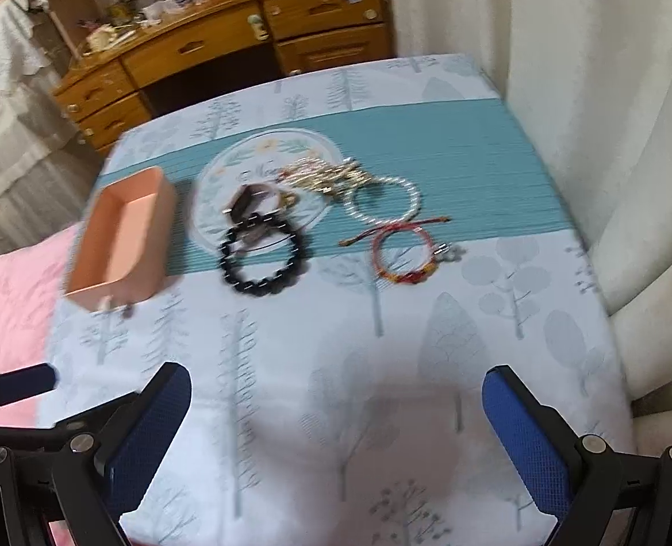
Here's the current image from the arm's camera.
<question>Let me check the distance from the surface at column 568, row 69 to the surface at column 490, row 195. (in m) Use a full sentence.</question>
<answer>The actual distance between the surface at column 568, row 69 and the surface at column 490, row 195 is close to 0.167 metres.</answer>
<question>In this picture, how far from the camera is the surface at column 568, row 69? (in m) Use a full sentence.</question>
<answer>The surface at column 568, row 69 appears at a camera distance of 0.249 metres.</answer>
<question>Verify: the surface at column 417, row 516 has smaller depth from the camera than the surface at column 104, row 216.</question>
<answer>yes</answer>
